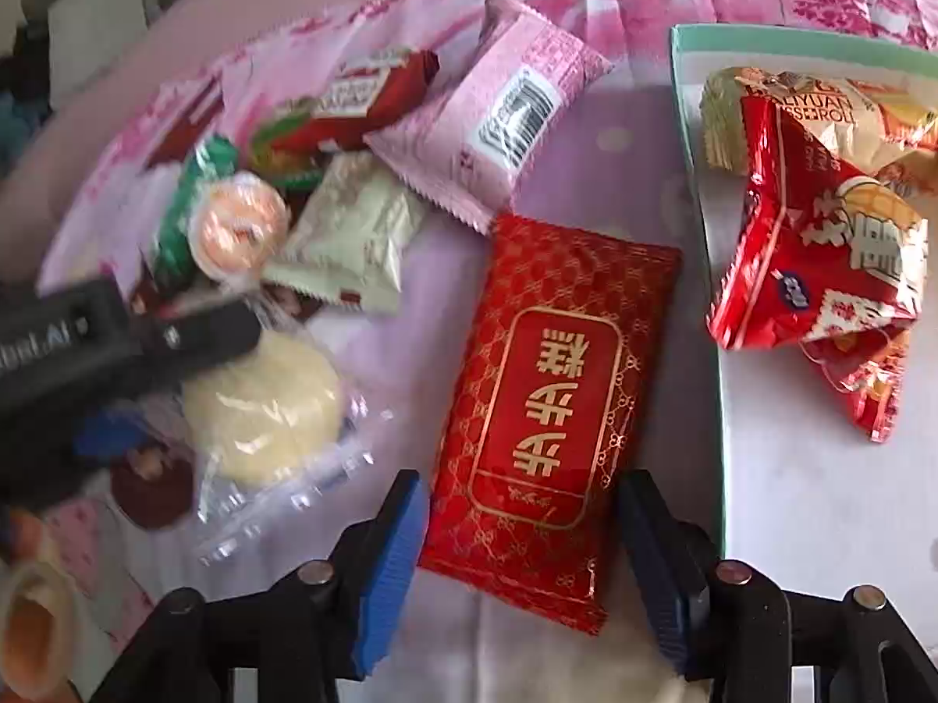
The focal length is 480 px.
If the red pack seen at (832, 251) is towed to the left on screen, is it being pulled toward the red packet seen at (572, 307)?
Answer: yes
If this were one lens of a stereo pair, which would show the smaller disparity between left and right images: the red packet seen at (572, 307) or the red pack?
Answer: the red packet
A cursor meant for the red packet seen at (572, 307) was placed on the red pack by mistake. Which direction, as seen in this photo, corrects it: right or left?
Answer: left
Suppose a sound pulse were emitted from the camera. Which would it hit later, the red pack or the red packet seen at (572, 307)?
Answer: the red packet
